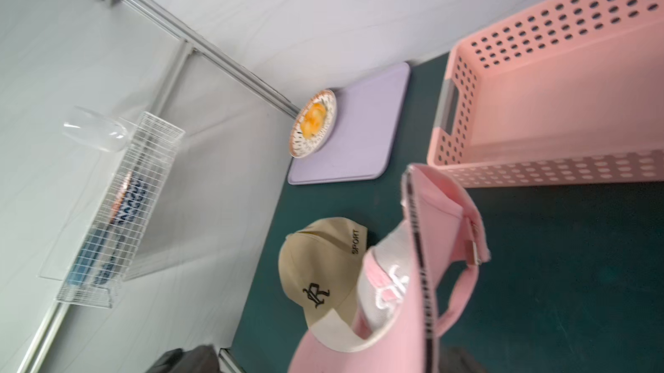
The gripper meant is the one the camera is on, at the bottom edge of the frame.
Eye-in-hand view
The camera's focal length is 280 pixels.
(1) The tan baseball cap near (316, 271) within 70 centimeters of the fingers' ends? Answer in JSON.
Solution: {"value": true}
